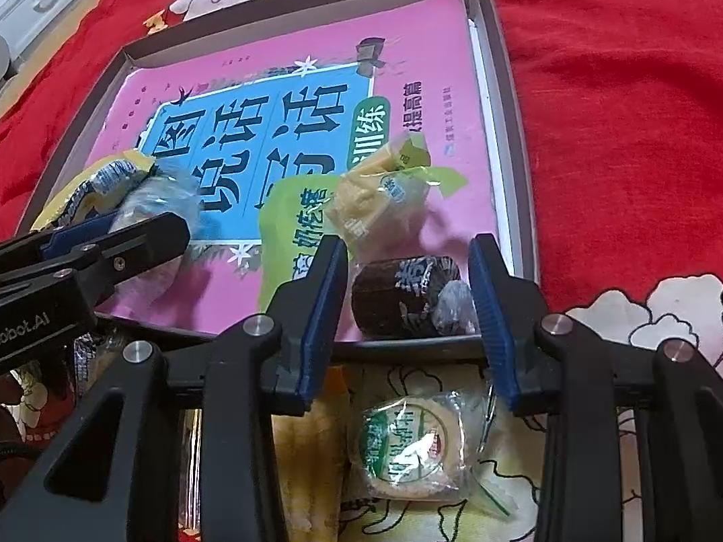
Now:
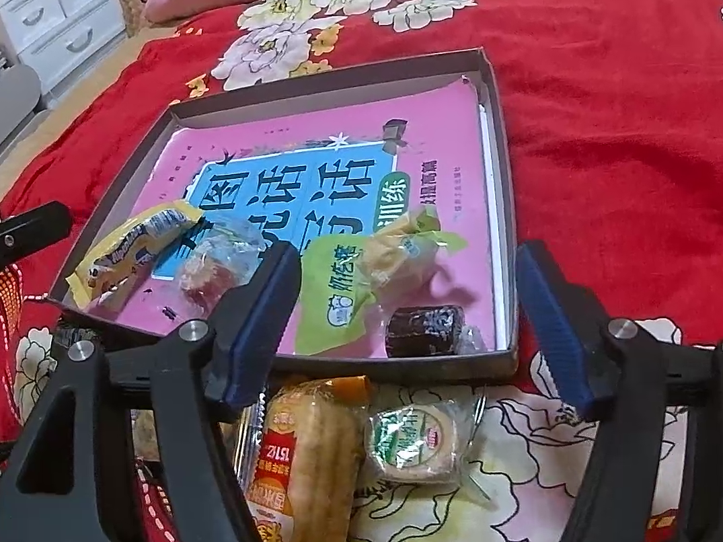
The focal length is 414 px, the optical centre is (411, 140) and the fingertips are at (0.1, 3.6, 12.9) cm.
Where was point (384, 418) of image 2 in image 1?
[371, 417]
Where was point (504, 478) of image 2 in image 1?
[524, 482]
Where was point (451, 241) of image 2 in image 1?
[444, 180]
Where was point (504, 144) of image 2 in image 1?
[504, 59]
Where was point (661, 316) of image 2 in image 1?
[705, 271]
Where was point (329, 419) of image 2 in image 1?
[302, 423]
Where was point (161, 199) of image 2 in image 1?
[113, 150]
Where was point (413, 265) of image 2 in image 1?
[397, 211]
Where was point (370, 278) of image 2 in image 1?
[343, 230]
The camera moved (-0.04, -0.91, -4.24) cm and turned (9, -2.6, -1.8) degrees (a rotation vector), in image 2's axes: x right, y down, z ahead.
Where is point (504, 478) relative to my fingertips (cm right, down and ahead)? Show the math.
Same point in image 1: (524, 482)
Lens distortion: large, but it mostly cancels out here
With the camera's turn undone = (524, 482) rotated by (-9, 2.6, 1.8) degrees = (551, 620)
Parallax in y = 620 - 478 = 142 px
Pixels from centre = 620 - 140 = 480 px
Depth = (focal length · move down - pixels from centre · move ahead) / parallax = (414 · (-0.91) - 480 · (-4.24)) / 142 = (-376.74 - (-2035.2)) / 142 = 1658.46 / 142 = 11.7 cm
Right of the camera ≈ 3.6 cm
Down from the camera ≈ 13.1 cm
From the fingertips = (right, down, depth) - fingertips = (3.6, 13.1, 11.7) - (0.1, 3.6, 12.9) = (3.5, 9.5, -1.2) cm
If I closed now, would that point be between the fingertips? no
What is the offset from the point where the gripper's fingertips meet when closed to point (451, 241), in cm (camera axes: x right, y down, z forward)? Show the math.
Same point in image 1: (444, 180)
Lens distortion: too large to triangulate
Depth ≈ 17.4 cm
Right of the camera ≈ 1.7 cm
Down from the camera ≈ 4.4 cm
From the fingertips = (right, down, depth) - fingertips = (1.7, 4.4, 17.4) - (0.1, 3.6, 12.9) = (1.6, 0.8, 4.5) cm
If I closed now, would that point be between the fingertips? no
